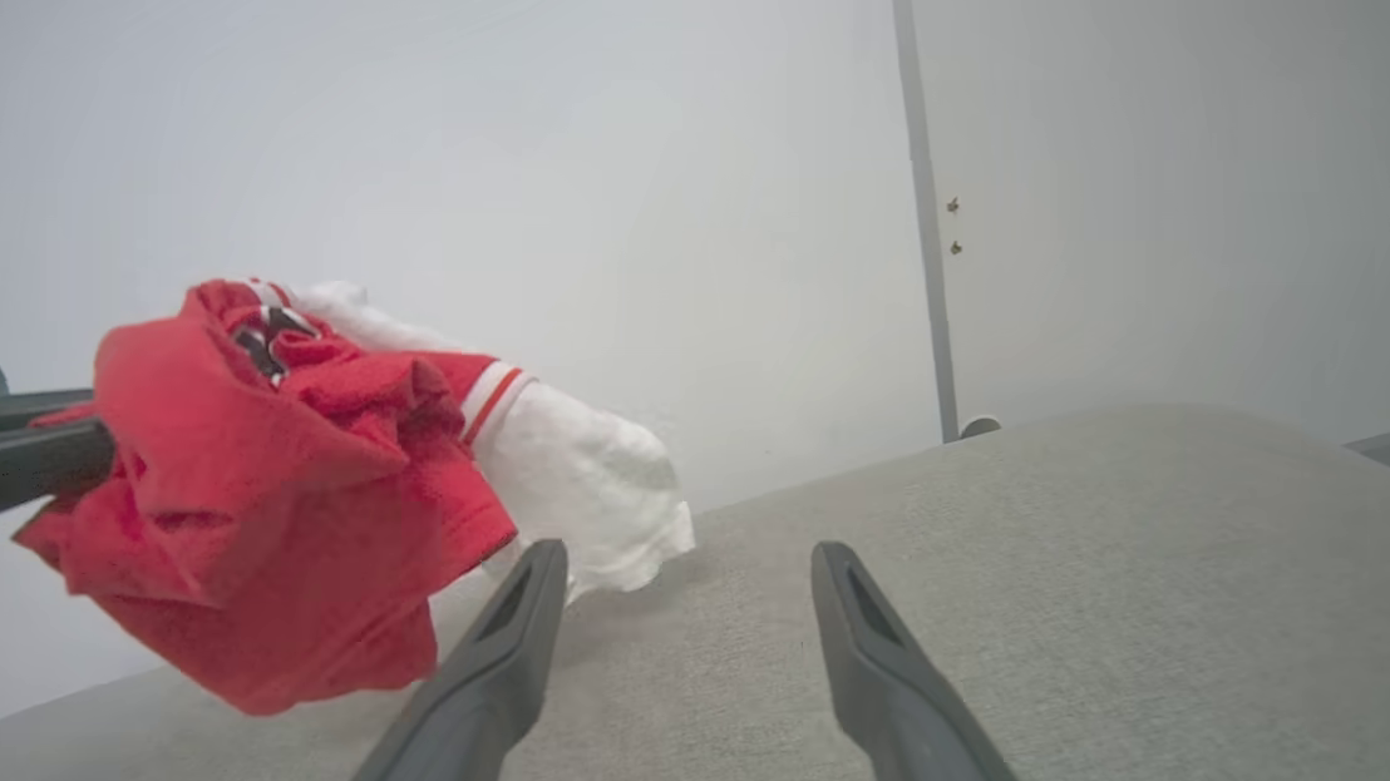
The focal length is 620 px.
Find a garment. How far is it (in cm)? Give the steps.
Pixel: (295, 505)
Edge pixels: (180, 669), (358, 347)
Size in the image = sqrt((358 - 180)^2 + (669 - 347)^2) = 368 px
Actual size: about 11.3 cm
Distance = focal length * actual size / size in the image = 620 * 11.3 / 368 = 19.0 cm
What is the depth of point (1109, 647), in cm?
22.9
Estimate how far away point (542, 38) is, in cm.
43.7
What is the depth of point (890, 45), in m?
0.45
